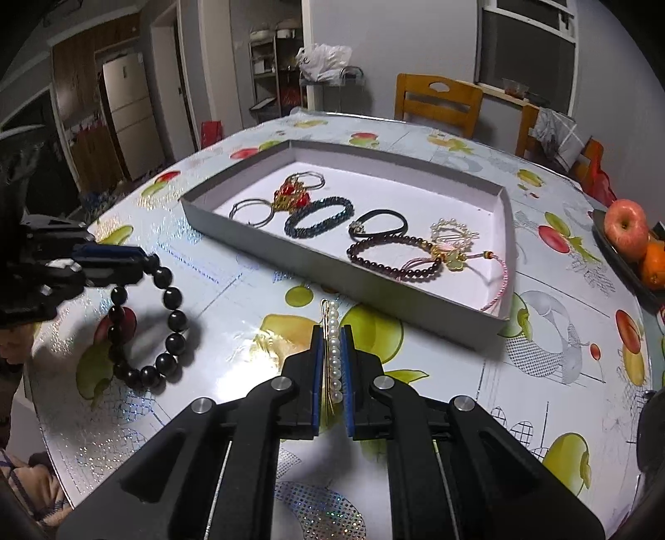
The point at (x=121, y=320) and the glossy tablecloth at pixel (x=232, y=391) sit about 11.5 centimeters from each other.
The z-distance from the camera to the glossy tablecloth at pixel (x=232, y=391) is 12.9 centimeters.
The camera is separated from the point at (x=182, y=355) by 14.4 centimeters.
